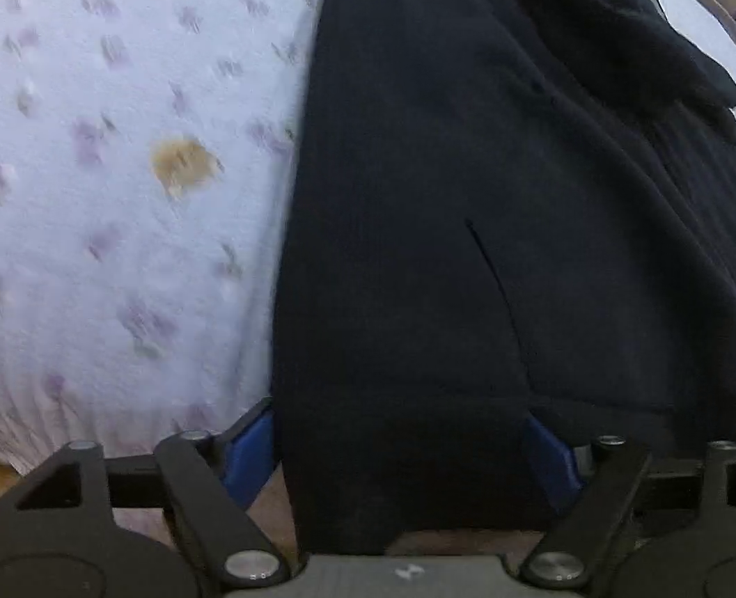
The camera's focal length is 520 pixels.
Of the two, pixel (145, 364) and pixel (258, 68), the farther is pixel (258, 68).
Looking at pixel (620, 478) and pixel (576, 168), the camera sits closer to pixel (620, 478).
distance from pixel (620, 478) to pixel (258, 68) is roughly 0.19 meters
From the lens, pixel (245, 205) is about 0.17 meters away.
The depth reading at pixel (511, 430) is 0.14 meters.
